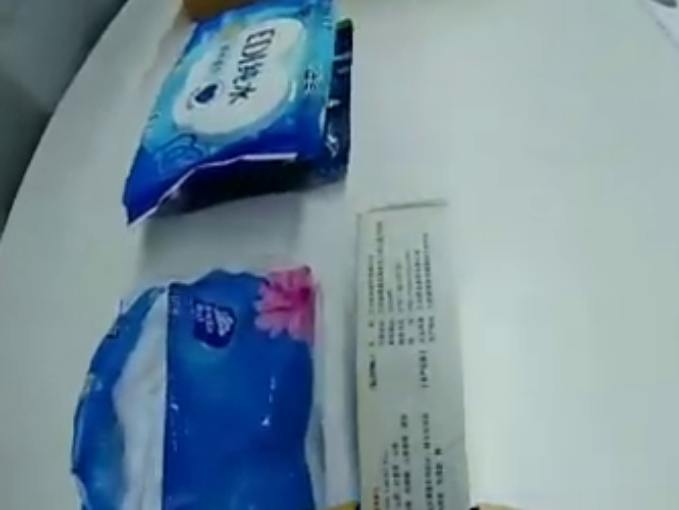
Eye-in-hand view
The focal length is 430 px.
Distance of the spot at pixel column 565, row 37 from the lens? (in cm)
25.1 centimetres.
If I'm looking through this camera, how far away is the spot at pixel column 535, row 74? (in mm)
235 millimetres.
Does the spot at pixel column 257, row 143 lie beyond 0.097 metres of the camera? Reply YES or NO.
YES.
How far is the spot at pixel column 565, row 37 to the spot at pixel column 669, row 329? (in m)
0.220 metres.
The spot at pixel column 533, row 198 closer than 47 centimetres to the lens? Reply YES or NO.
YES.
